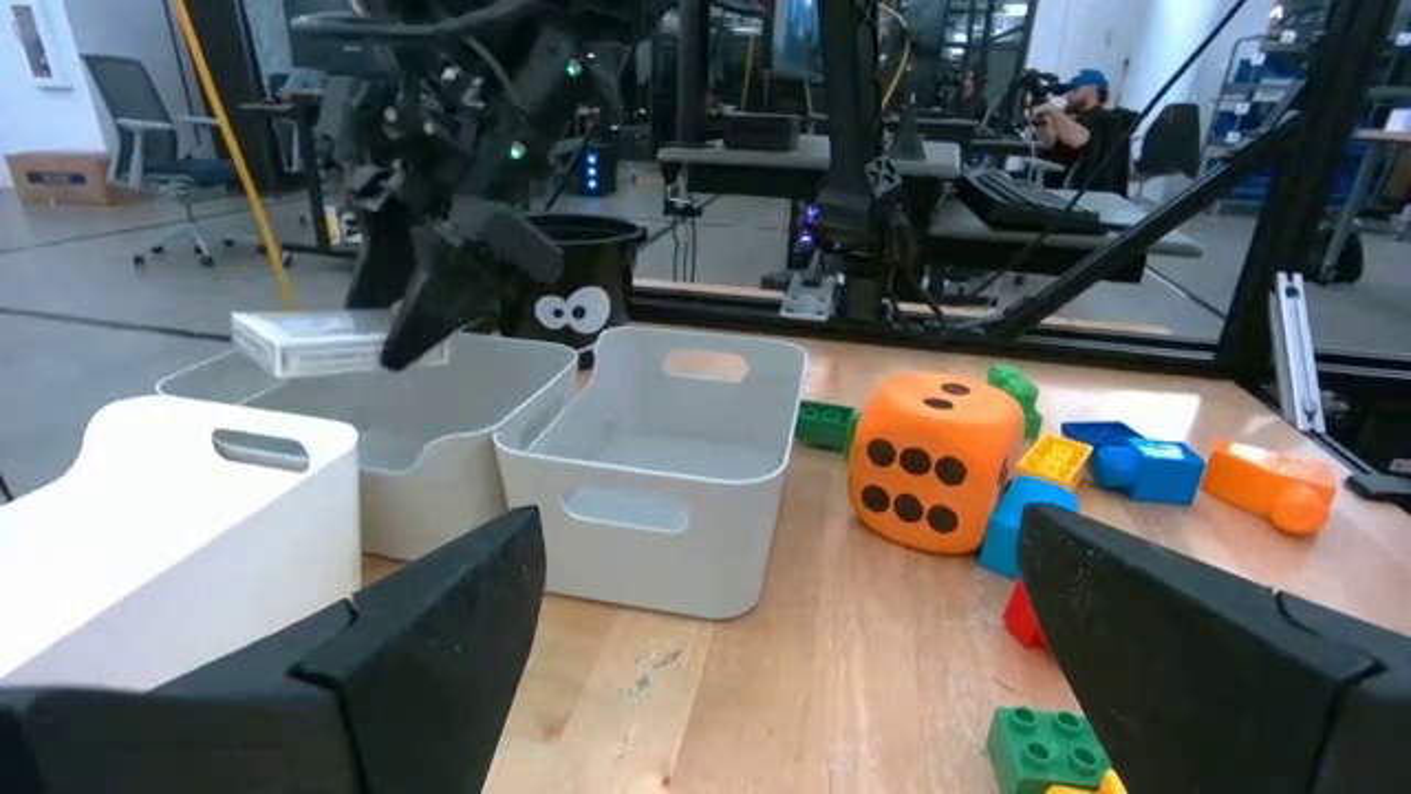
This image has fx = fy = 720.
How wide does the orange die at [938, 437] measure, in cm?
8.2 cm
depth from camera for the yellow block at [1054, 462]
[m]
0.440 m
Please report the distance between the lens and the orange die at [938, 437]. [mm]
376 mm
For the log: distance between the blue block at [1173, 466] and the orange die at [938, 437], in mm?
191 mm
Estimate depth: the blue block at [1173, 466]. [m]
0.450 m
